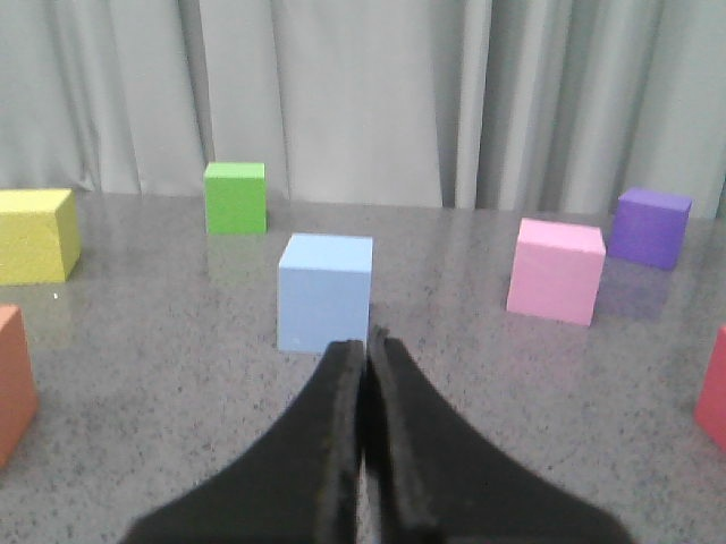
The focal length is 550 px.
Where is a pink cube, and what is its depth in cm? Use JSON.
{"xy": [558, 255], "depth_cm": 41.7}
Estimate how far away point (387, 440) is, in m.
0.08
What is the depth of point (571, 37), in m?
0.68
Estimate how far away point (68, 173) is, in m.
0.69
